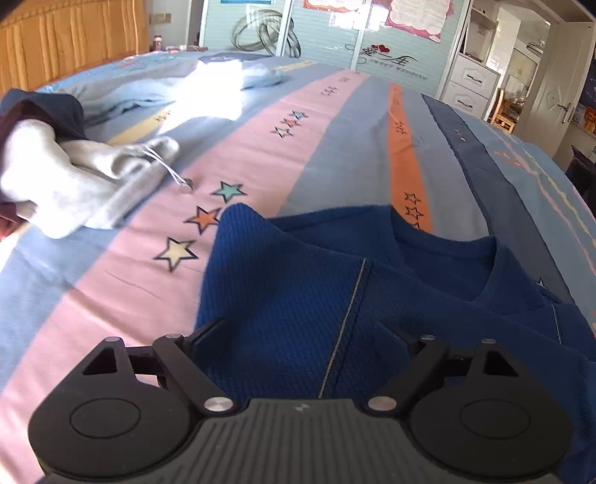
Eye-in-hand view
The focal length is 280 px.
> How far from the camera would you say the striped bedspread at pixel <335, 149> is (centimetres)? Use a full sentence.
Relative to the camera, the striped bedspread at pixel <335, 149> sits at a depth of 36.7 centimetres.
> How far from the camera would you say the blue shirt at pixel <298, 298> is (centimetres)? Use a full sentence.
Relative to the camera, the blue shirt at pixel <298, 298> sits at a depth of 17.0 centimetres.
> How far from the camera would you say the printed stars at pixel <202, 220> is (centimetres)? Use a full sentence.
Relative to the camera, the printed stars at pixel <202, 220> sits at a depth of 22.6 centimetres.
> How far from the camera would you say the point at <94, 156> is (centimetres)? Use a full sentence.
Relative to the camera, the point at <94, 156> sits at a depth of 19.7 centimetres.
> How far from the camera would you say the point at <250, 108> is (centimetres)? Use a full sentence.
Relative to the camera, the point at <250, 108> sits at a depth of 44.1 centimetres.
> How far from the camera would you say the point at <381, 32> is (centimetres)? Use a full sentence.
Relative to the camera, the point at <381, 32> sits at a depth of 145.3 centimetres.
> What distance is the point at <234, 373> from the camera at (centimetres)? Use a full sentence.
The distance between the lens and the point at <234, 373> is 13.6 centimetres.
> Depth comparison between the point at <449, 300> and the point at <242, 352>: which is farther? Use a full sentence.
In terms of distance to the camera, between the point at <449, 300> and the point at <242, 352> the larger belongs to the point at <449, 300>.
